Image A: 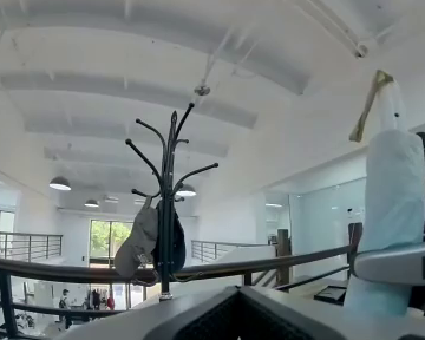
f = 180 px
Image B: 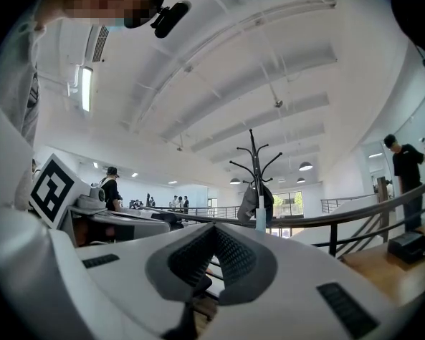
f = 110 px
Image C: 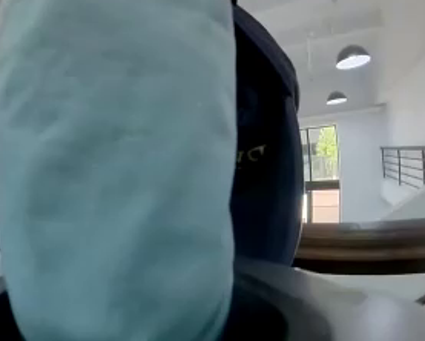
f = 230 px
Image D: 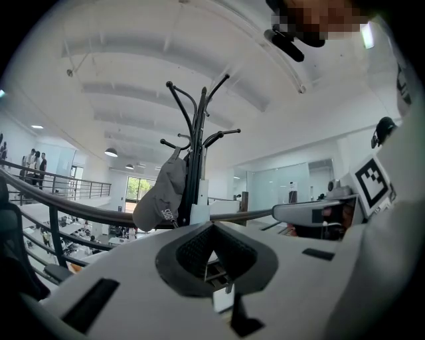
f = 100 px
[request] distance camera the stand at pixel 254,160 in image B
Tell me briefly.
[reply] Approximately 0.81 m.
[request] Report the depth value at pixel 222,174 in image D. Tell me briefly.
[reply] The camera is 3.95 m from pixel 222,174 in image D.
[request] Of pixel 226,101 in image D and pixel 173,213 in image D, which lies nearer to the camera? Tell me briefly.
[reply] That would be pixel 173,213 in image D.
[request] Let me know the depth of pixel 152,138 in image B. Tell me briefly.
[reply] Looks like 3.85 m.
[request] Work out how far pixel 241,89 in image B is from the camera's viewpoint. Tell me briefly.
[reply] Pixel 241,89 in image B sits about 2.20 m away.
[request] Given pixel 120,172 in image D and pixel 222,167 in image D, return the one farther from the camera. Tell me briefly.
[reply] The more distant is pixel 120,172 in image D.
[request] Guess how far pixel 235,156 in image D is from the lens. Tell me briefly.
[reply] About 3.29 m.
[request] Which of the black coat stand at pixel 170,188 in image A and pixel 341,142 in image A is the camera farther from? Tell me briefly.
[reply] Pixel 341,142 in image A lies farther out.
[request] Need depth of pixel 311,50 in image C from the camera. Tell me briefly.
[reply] 4.68 m.
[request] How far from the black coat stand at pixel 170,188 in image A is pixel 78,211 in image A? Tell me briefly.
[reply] roughly 6.59 m
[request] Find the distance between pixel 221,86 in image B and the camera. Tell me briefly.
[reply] It's roughly 2.24 m from the lens.
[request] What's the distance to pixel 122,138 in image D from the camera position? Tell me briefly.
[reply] I'd estimate 3.68 m.
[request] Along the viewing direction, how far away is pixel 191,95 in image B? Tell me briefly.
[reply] I'd estimate 2.44 m.
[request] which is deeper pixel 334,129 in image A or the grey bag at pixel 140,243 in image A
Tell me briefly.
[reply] Looks like pixel 334,129 in image A.
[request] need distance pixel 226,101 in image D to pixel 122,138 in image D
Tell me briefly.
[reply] 4.81 m
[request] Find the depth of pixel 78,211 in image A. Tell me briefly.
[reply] 5.39 m or so.
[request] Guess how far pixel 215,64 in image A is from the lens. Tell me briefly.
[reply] Somewhere near 2.65 m.
